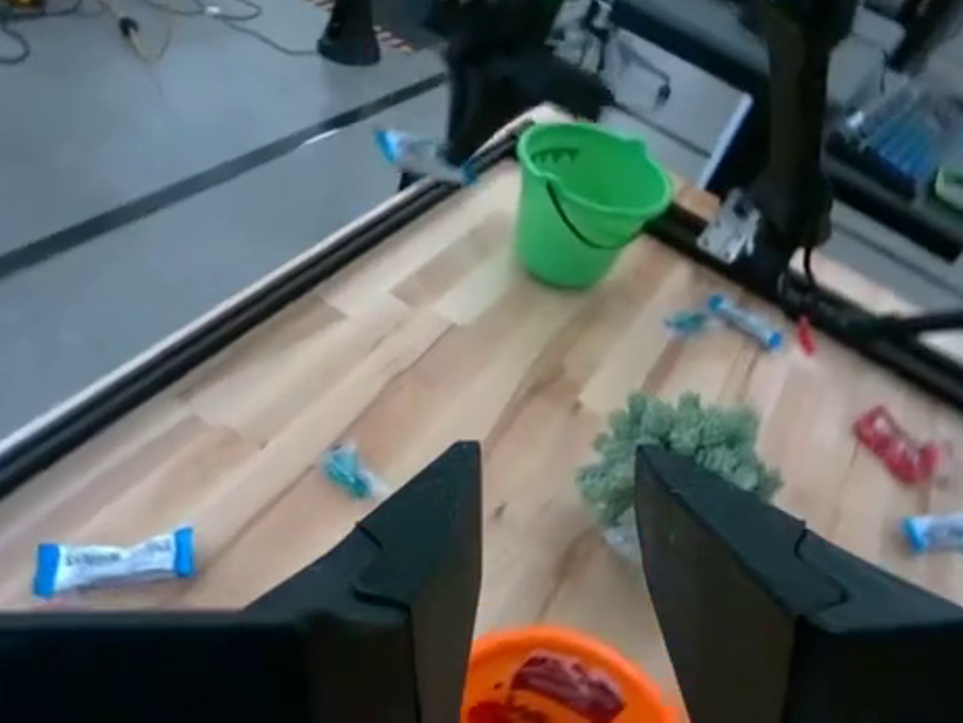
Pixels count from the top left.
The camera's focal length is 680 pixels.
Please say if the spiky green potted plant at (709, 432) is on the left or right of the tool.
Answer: right
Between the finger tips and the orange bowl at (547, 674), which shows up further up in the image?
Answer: the finger tips
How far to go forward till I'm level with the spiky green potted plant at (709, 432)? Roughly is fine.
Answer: 33 centimeters
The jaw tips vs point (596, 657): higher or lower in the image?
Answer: higher
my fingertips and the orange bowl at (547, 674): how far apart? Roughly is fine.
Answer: 30 centimeters
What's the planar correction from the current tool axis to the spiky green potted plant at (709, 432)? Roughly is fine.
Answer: right: 14 centimeters, then down: 16 centimeters
